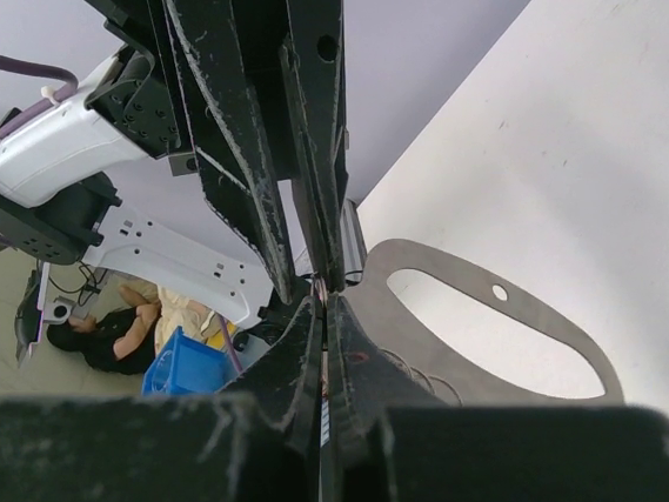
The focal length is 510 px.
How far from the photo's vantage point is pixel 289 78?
0.577ft

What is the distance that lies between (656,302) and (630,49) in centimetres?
27.0

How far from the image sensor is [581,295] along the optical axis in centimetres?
41.3

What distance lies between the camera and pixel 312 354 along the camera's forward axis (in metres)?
0.098

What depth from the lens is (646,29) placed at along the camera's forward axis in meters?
0.481

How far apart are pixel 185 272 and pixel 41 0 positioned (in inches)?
16.10

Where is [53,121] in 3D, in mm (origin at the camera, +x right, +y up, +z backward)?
(-202, 93, -360)

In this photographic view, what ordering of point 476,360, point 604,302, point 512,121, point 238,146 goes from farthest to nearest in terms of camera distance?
1. point 512,121
2. point 476,360
3. point 604,302
4. point 238,146

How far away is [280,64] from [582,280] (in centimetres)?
33.9

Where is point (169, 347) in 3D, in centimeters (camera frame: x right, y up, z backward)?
(-33.3, -19.5, -102.6)

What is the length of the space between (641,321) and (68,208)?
1.628 feet

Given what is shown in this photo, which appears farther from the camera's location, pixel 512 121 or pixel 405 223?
pixel 405 223

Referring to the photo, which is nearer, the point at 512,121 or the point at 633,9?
the point at 633,9

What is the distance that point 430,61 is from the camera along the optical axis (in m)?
0.760

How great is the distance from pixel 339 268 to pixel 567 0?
0.615 meters

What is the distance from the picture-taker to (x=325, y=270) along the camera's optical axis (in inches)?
6.53

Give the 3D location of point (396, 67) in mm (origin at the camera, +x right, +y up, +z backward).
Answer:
(94, 278, -764)

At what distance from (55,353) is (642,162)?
3081mm

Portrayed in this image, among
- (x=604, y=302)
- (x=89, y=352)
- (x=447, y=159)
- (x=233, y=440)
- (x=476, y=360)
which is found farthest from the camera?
(x=89, y=352)

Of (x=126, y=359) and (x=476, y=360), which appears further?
(x=126, y=359)

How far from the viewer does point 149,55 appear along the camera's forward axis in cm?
28.8

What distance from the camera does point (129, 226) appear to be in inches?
20.95

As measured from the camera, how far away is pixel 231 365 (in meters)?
1.022
